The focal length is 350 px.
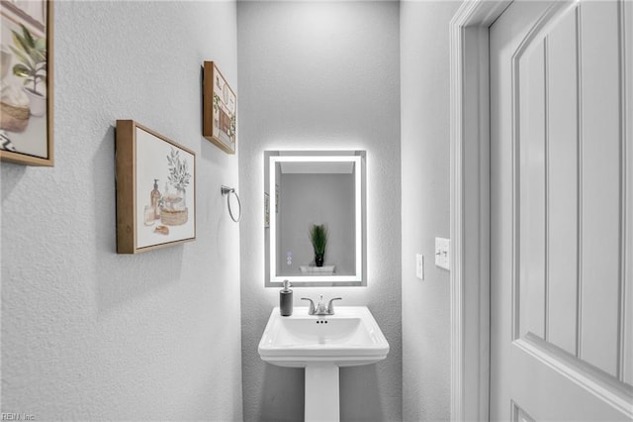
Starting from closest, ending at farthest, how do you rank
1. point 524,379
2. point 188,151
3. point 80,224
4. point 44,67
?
point 44,67 < point 80,224 < point 524,379 < point 188,151

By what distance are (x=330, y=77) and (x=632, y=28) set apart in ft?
4.87

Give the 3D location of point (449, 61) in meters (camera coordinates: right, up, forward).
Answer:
(0.48, 0.53, 1.24)

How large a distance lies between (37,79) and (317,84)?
160 cm

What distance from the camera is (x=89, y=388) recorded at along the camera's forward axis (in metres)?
0.68

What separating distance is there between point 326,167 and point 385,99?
510 mm

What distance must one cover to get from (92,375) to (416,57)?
5.57 ft

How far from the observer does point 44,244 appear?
0.57 m

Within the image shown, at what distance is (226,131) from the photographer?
1.60 metres

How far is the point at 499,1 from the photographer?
1.00 m

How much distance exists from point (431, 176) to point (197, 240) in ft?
3.19

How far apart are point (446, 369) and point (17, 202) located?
4.48 ft

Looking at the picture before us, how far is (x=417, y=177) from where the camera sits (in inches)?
64.8

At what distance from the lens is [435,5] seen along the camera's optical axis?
1.39 meters

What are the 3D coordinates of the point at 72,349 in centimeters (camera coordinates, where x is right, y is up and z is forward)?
(-45, -25, 63)

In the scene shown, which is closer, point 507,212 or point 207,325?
point 507,212

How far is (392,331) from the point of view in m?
1.97

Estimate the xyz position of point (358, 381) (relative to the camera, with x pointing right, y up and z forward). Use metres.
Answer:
(0.24, -0.97, 1.97)

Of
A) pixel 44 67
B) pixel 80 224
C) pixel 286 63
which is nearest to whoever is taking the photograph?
pixel 44 67

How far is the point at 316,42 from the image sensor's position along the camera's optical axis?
6.50 ft

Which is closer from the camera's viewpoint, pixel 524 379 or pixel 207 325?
pixel 524 379

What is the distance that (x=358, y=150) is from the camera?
197 centimetres
